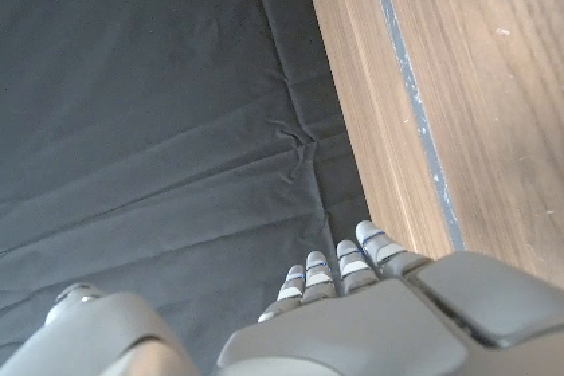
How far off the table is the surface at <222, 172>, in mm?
237
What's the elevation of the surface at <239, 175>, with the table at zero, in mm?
208
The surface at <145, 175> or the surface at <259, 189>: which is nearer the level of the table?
surface at <259, 189>
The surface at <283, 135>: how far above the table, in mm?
112
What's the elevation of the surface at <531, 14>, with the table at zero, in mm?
0
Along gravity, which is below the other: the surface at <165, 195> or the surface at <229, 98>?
surface at <229, 98>
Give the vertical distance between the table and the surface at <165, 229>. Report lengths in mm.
368
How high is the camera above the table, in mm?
115
